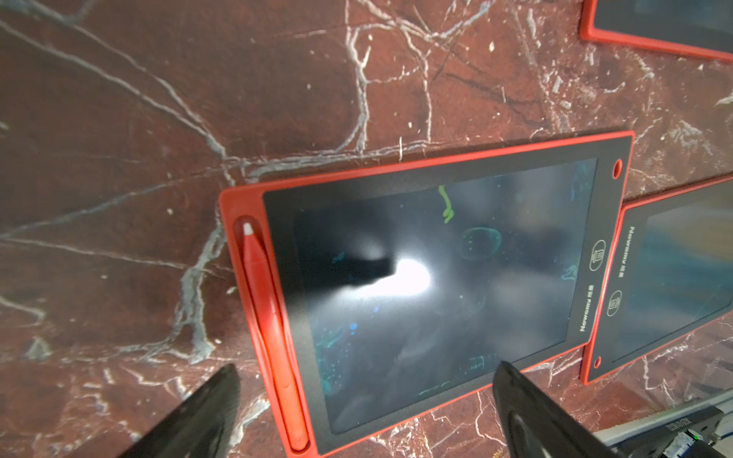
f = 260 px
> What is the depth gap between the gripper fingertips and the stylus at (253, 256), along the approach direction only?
2.4 cm
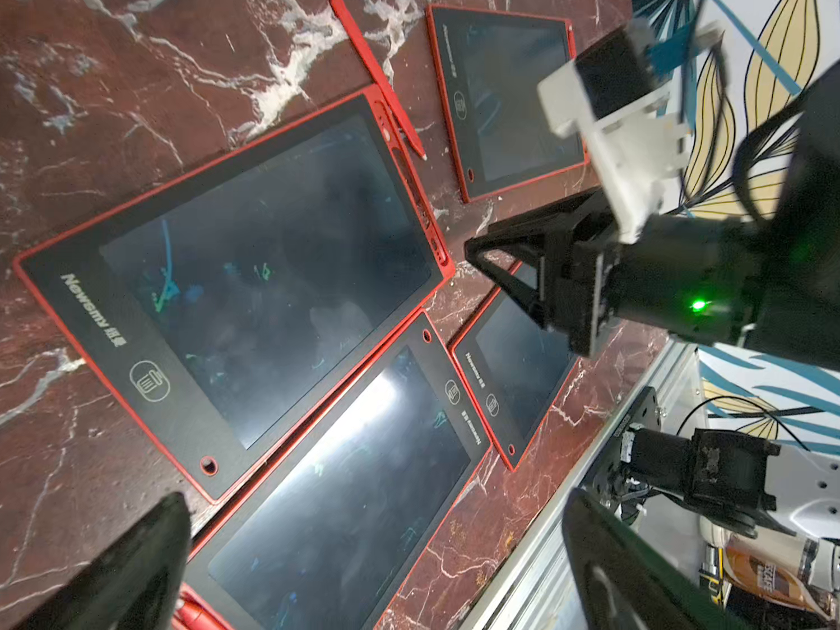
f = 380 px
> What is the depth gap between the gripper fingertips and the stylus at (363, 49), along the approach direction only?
23.5 cm
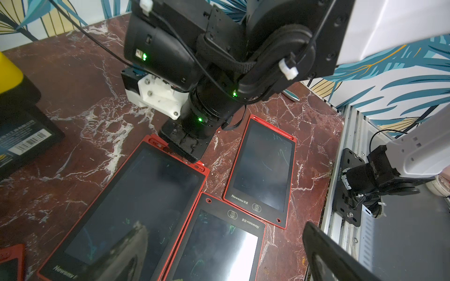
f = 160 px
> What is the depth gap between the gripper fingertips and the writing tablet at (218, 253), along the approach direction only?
9.5 cm
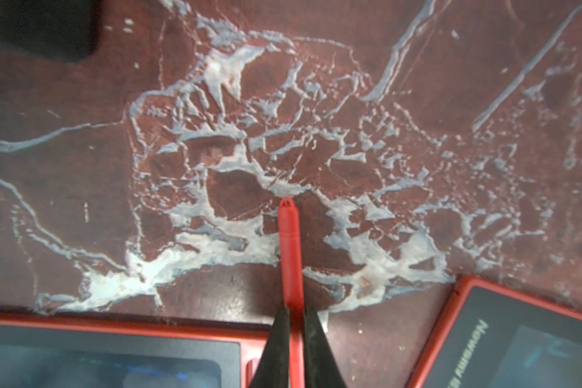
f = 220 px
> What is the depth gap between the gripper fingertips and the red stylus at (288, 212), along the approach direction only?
1.4 cm
